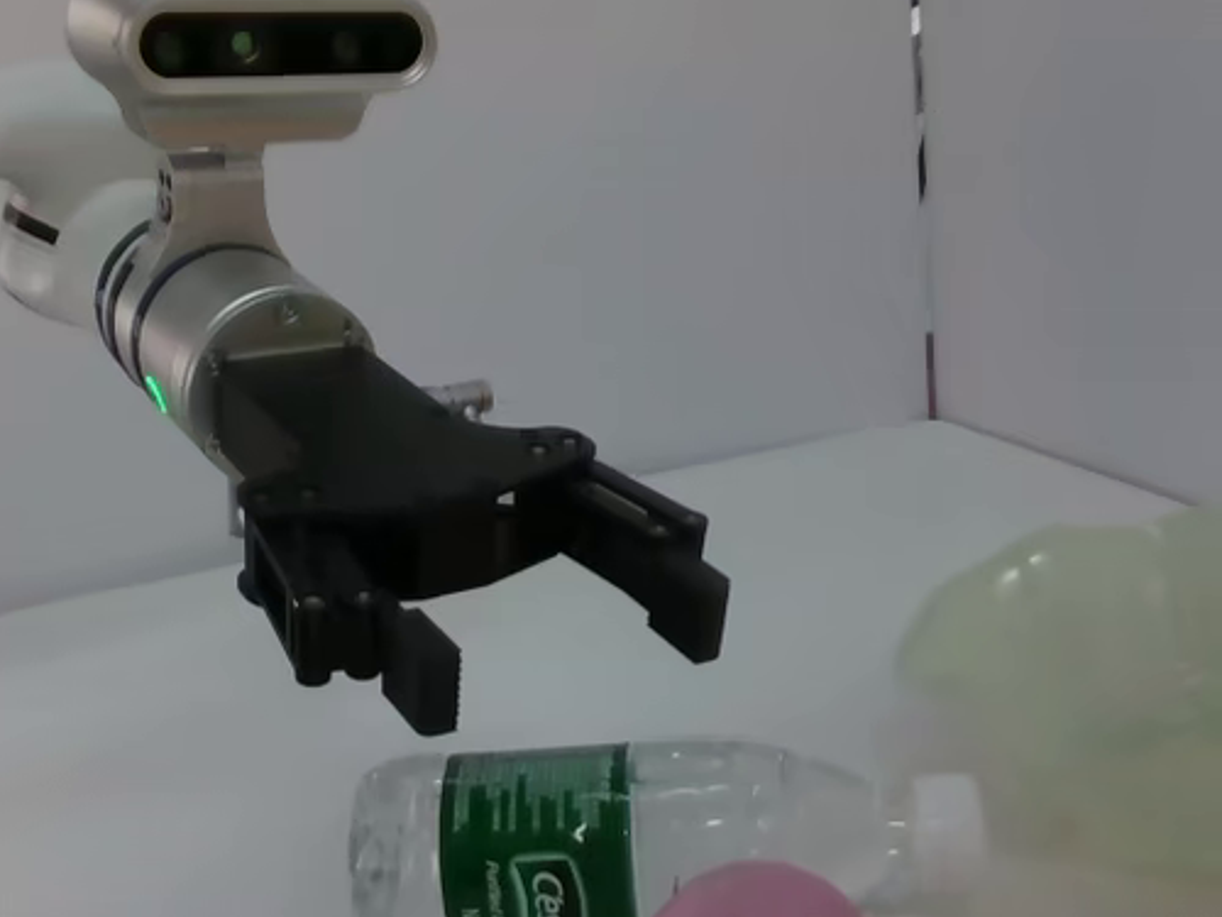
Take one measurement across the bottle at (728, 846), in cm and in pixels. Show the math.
Physical span: about 17.6 cm
Edges: (350, 867), (982, 832)
Apparent span = sqrt((982 - 350)^2 + (867 - 832)^2) = 633 px
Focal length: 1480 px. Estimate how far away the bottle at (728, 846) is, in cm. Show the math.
Distance = focal length * physical span / apparent span = 1480 * 17.6 / 633 = 41.2 cm
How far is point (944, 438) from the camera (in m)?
0.884
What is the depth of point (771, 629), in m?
0.653
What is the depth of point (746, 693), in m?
0.594
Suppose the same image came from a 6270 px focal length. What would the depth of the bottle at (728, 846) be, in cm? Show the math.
Distance = focal length * physical span / apparent span = 6270 * 17.6 / 633 = 174.3 cm
